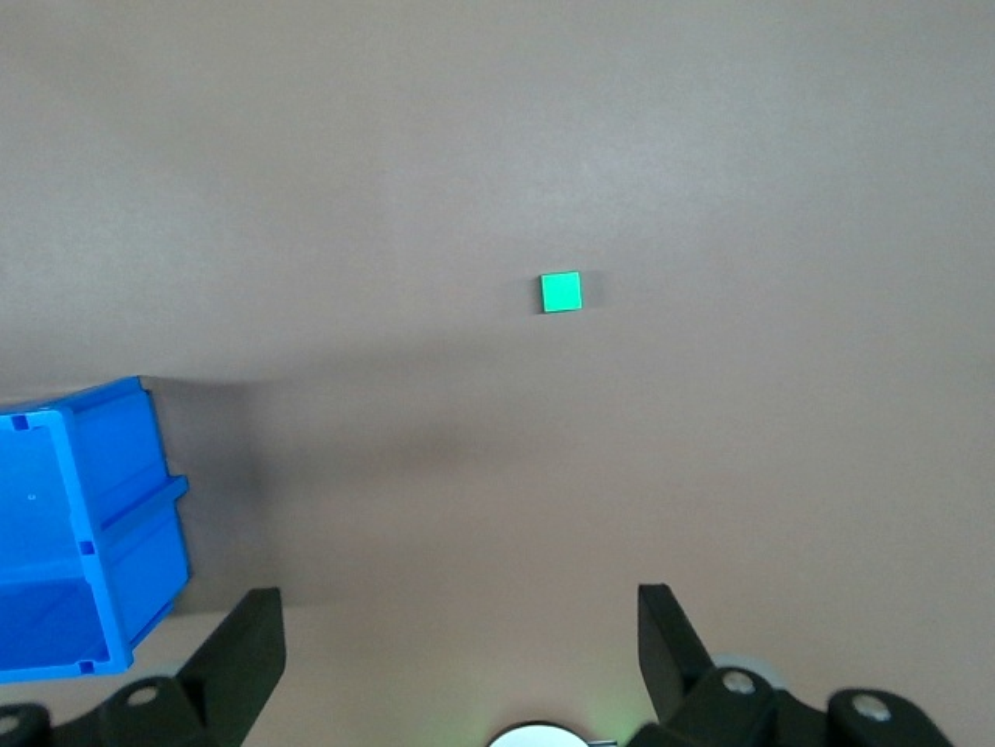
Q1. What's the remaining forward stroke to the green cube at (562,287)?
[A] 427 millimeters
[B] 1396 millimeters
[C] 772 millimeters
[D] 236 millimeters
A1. [A]

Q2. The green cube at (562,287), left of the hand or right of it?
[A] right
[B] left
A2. [A]

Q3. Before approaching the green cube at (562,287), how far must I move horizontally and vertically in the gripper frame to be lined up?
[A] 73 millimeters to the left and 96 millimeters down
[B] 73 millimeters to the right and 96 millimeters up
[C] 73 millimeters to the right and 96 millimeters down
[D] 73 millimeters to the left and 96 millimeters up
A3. [B]

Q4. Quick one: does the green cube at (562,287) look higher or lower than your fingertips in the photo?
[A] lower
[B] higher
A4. [B]

